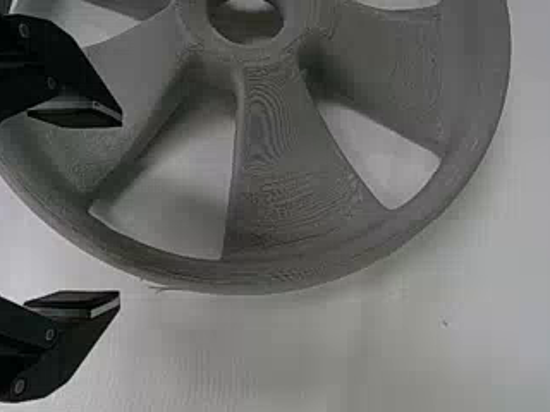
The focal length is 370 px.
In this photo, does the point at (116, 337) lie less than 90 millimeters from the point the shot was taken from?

no

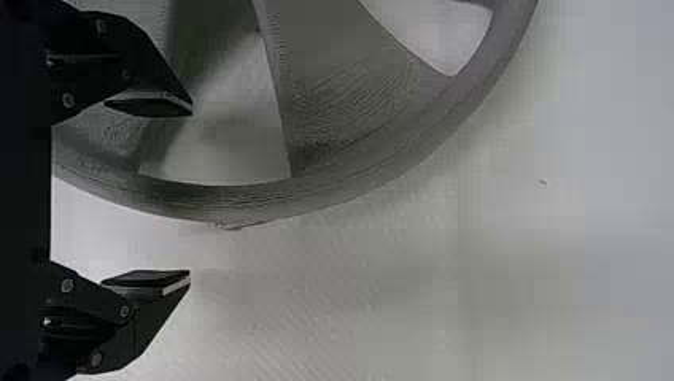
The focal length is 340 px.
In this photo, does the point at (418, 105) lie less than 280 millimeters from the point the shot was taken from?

yes

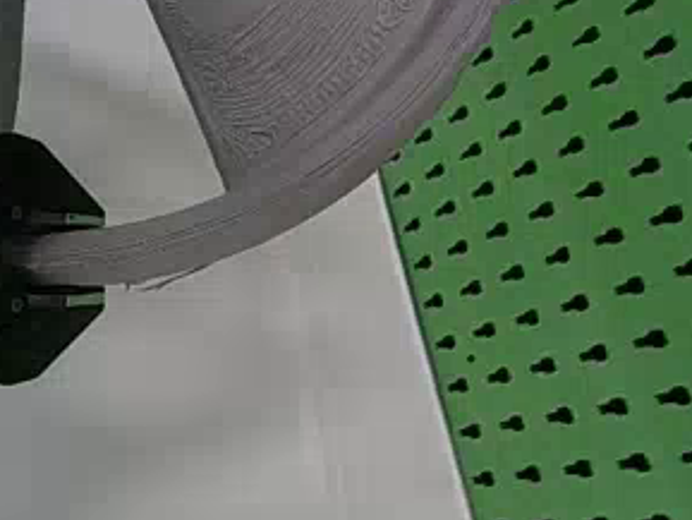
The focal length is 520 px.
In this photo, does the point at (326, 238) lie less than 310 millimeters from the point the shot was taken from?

no

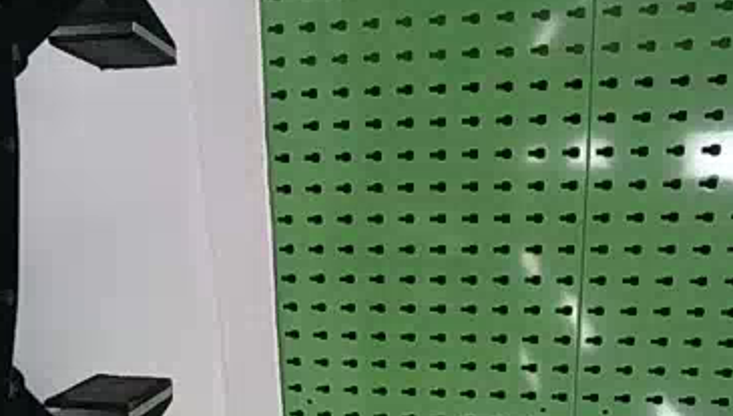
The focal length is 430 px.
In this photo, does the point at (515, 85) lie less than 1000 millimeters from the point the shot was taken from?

yes

